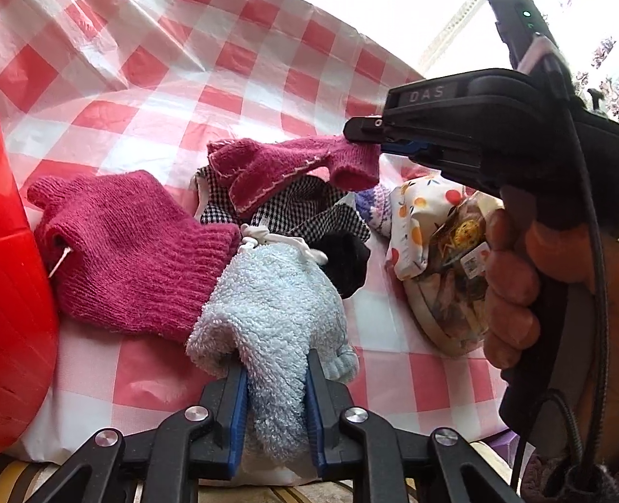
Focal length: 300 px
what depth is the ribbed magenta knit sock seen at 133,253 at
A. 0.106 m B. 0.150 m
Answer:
B
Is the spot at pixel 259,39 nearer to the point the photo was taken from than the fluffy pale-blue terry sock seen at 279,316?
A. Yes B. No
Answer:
B
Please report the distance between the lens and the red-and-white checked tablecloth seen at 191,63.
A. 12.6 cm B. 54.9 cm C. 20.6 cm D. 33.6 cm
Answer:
D
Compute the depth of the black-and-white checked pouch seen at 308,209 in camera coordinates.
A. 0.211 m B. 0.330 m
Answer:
A
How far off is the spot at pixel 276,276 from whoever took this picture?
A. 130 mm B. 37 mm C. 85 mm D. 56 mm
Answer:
A
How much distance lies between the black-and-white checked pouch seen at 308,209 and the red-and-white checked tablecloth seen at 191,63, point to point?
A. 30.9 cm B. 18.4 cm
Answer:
A
